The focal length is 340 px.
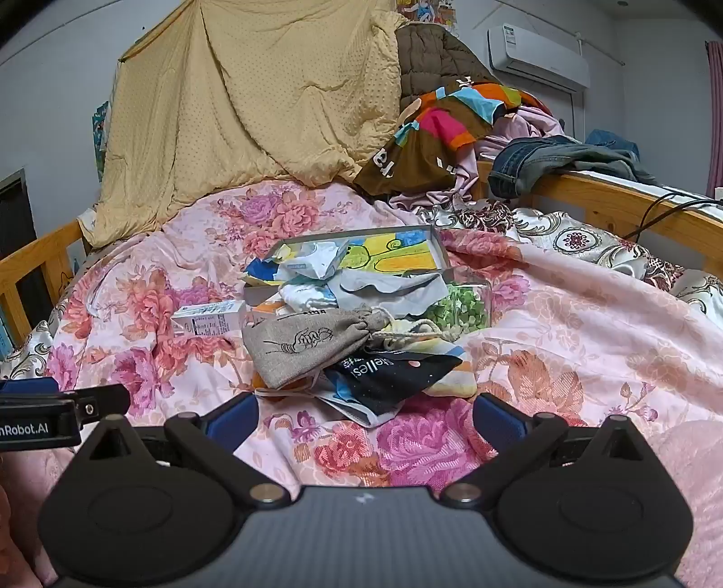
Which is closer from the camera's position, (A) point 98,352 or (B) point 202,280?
(A) point 98,352

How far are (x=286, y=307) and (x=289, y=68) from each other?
117.5 cm

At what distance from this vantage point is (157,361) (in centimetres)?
37.9

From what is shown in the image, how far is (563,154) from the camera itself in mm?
526

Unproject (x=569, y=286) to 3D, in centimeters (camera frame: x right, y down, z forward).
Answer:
(29.1, -4.0, 41.5)

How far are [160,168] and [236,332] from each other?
0.923m

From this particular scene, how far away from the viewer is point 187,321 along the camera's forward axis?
446 mm

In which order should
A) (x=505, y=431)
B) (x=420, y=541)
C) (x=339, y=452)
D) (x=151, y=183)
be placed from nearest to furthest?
(x=420, y=541) → (x=505, y=431) → (x=339, y=452) → (x=151, y=183)

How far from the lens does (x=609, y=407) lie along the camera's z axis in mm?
260

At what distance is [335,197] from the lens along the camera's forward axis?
37.65 inches

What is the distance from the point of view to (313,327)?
31.9cm

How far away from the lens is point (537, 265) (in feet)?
1.498

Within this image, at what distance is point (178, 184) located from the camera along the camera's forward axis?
90.8 cm

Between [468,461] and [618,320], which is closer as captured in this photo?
[468,461]

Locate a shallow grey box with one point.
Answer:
[434, 244]

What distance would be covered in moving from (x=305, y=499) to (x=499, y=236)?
0.568 meters

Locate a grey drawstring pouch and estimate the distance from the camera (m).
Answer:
(312,344), 0.310 m

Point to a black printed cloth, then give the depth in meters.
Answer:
(389, 376), 0.296 meters

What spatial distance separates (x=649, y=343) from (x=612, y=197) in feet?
1.016

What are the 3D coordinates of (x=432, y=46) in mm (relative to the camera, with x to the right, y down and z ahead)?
(233, -938, 883)

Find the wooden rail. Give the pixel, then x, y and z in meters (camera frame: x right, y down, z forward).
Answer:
[633, 199], at (0.448, -0.192, 0.404)
